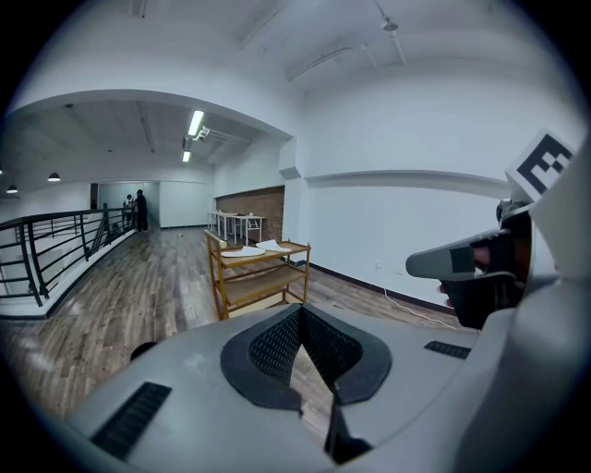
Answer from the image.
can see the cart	Yes
